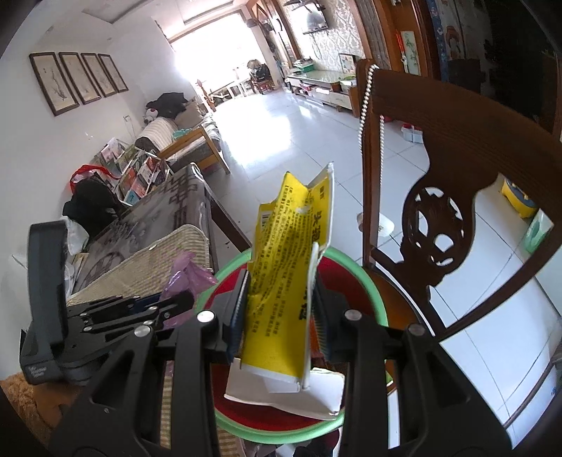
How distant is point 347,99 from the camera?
2029mm

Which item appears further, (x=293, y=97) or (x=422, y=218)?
(x=293, y=97)

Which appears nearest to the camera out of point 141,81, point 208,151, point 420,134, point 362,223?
point 362,223

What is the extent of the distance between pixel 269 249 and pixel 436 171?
0.307 metres

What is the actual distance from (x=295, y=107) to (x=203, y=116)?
4.727 feet

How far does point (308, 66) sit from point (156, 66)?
249.5 centimetres

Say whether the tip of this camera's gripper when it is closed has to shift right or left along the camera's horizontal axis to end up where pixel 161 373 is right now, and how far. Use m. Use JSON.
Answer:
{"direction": "left", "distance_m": 0.047}

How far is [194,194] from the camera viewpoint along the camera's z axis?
59.9 cm

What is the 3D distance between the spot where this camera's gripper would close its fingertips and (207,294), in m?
0.188

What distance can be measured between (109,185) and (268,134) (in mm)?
1936

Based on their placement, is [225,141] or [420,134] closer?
[420,134]

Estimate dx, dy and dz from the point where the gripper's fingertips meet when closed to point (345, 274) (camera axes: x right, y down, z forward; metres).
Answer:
(0.075, 0.025, 0.107)

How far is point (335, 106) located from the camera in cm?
239.2

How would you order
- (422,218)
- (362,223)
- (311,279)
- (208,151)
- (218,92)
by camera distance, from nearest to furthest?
(311,279) < (422,218) < (362,223) < (208,151) < (218,92)

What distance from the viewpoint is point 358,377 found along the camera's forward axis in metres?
0.048

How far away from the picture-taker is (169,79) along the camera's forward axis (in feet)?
8.858

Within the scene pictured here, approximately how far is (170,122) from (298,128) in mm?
1928

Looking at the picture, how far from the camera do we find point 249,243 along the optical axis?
109.4 cm

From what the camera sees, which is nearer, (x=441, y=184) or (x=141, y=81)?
(x=441, y=184)

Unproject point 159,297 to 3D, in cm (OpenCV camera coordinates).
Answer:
(-11.8, 7.5, 18.0)

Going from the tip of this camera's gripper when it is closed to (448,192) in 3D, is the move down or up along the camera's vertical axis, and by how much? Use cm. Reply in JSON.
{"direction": "up", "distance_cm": 8.1}

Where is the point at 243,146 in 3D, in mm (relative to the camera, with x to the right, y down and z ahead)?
(-440, -927, 2573)

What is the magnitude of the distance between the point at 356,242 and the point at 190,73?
3.924m

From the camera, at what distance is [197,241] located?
1.479ft

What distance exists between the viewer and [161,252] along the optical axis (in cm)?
45.7

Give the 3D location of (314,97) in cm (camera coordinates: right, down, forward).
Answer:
(50.7, -177.2, 272.2)

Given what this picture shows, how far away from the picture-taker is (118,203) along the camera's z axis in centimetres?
101.0
